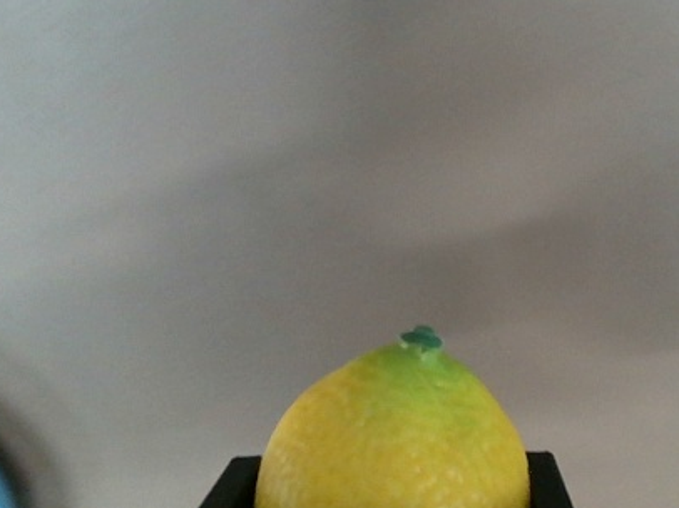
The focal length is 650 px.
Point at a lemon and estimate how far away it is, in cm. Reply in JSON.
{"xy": [392, 502], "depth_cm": 11.7}
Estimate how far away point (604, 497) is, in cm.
29.1
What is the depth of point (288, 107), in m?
0.203
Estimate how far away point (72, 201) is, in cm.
24.0
